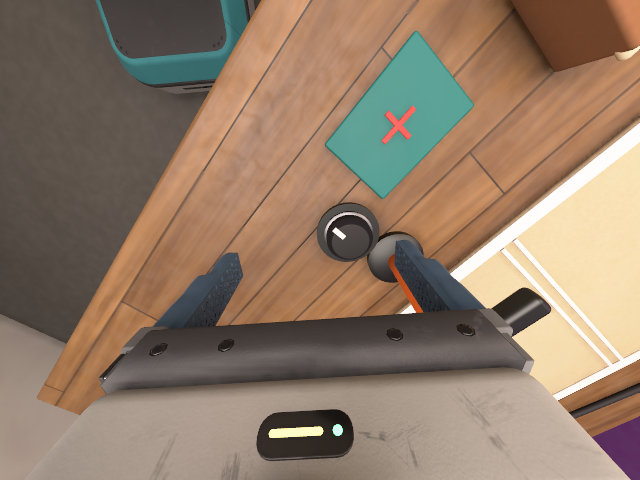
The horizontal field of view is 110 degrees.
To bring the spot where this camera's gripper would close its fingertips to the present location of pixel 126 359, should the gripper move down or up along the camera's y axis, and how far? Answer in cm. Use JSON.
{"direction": "down", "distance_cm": 2.1}

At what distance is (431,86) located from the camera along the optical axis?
1.020 feet

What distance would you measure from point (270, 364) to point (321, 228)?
32.9 centimetres

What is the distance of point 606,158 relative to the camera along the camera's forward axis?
343 millimetres

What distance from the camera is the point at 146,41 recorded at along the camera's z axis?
68.1 cm

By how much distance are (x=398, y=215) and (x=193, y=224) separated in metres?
0.358

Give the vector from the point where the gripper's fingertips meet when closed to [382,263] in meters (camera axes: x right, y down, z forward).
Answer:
(0.115, 0.029, 0.244)

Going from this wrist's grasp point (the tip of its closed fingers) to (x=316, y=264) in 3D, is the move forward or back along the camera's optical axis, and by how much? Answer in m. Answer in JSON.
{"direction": "forward", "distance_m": 0.267}

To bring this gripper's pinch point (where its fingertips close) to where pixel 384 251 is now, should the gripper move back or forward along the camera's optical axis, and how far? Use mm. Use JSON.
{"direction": "forward", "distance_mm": 234}

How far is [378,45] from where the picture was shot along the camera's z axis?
0.299m

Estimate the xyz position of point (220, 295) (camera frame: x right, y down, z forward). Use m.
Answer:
(-0.057, 0.032, 0.130)

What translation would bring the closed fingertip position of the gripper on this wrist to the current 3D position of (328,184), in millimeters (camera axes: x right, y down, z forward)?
(16, -104, 207)

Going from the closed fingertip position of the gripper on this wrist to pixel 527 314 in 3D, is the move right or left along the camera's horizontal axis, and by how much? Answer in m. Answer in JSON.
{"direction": "right", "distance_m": 0.183}

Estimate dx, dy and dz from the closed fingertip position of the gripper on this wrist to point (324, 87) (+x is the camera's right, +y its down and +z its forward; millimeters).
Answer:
(8, -227, 154)

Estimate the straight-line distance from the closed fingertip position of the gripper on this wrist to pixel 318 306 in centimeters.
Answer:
33.1

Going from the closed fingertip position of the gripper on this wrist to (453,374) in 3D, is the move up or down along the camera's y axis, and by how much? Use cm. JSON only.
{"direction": "down", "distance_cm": 1.9}

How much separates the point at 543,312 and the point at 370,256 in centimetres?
23.6

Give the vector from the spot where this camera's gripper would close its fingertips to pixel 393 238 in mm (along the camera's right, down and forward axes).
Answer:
(129, -16, 228)

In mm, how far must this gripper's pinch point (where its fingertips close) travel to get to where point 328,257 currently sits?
262

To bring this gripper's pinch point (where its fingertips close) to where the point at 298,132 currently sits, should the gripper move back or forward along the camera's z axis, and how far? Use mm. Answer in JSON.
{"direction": "forward", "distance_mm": 176}
